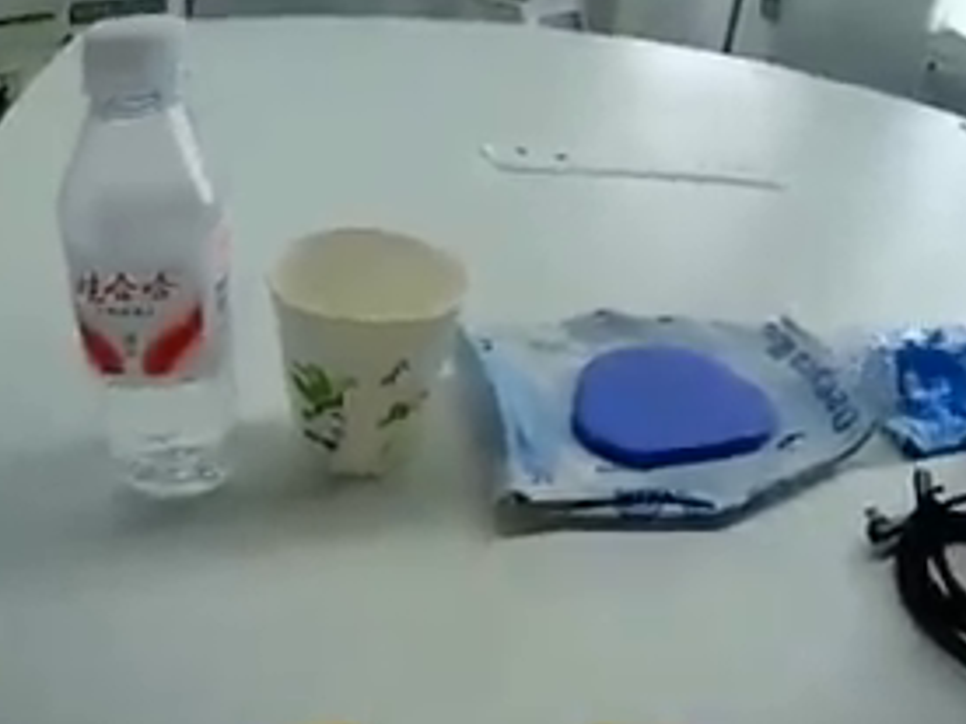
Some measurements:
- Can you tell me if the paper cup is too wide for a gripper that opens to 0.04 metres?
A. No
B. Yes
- B
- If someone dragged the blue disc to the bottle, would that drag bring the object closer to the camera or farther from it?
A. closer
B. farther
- A
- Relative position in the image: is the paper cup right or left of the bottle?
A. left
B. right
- B
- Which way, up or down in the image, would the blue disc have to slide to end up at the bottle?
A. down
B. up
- B
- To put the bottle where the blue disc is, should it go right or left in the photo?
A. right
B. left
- A
